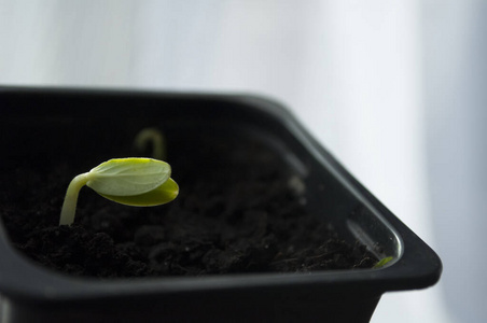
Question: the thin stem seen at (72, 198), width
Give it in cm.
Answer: 0.3 cm.

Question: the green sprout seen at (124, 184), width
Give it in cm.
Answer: 1.1 cm.

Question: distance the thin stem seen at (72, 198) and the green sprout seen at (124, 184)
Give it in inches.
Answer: 0.5 in.

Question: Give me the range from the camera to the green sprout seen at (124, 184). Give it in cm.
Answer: 22.0 cm.

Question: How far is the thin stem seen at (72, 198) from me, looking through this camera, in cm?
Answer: 22.3 cm.

